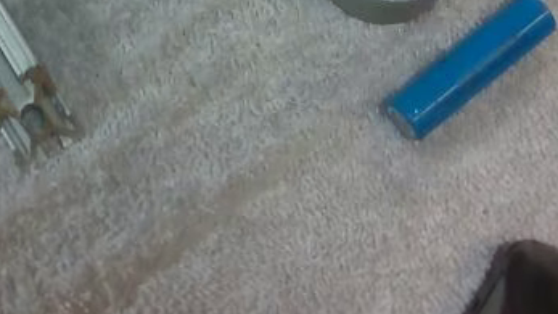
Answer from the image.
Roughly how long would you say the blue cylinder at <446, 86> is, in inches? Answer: 2.7 inches
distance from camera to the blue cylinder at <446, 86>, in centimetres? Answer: 34.0 centimetres
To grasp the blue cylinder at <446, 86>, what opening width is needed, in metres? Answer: 0.018 metres
